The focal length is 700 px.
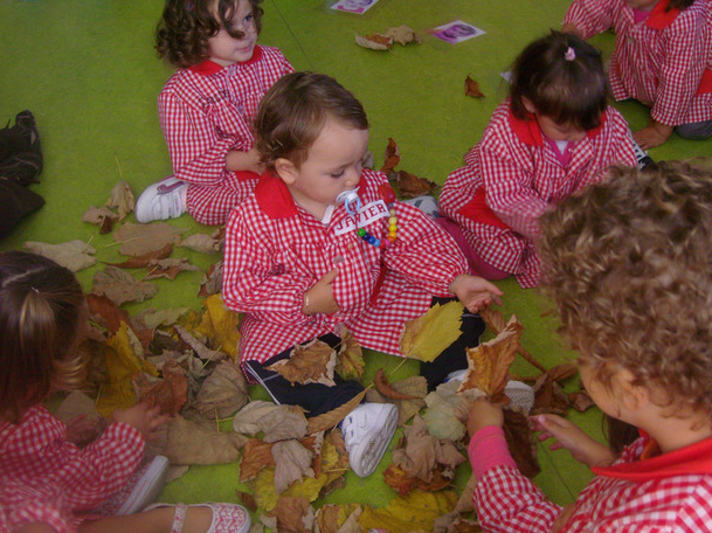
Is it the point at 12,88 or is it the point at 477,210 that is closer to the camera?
the point at 477,210

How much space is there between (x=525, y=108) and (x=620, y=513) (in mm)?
1379

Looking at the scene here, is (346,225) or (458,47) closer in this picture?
(346,225)

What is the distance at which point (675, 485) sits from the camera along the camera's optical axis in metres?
1.06

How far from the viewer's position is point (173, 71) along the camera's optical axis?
3657mm

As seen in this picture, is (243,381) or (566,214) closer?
(566,214)

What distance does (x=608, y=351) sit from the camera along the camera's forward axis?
111 cm

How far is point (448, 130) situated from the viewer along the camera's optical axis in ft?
10.3

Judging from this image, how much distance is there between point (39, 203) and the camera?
2876 millimetres

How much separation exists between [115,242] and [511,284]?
1524mm

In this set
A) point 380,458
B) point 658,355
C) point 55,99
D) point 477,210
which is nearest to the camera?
point 658,355

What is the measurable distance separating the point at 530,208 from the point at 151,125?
76.0 inches

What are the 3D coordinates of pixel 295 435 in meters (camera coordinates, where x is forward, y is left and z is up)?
(2.00, 0.17, -0.48)

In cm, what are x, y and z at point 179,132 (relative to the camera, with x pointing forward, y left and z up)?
(271, 69, 52)

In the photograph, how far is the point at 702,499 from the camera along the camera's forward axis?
1024 mm

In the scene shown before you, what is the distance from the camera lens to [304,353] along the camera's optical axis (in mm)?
2112

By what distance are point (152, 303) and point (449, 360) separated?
1086mm

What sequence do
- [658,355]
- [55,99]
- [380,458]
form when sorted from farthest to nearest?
[55,99]
[380,458]
[658,355]

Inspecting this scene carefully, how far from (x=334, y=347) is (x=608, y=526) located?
120 cm

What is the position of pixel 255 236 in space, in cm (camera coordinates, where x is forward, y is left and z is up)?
(207, 30, 9)

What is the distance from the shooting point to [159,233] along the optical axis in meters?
2.74

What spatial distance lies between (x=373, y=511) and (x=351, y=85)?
2.22 meters

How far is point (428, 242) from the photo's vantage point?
218 cm
